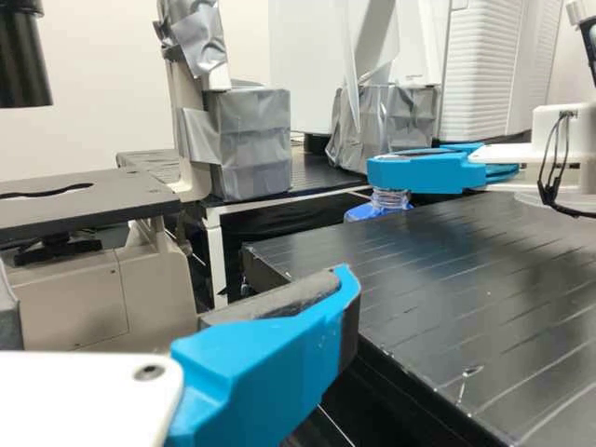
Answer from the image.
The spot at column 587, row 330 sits 0.20 m from the camera.
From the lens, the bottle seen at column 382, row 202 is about 0.42 m away.
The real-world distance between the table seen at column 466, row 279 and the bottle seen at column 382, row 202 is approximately 0.18 m.
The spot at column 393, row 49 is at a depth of 0.56 m.
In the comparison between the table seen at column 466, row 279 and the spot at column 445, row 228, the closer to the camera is the table seen at column 466, row 279.
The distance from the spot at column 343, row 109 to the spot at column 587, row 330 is 0.43 m.
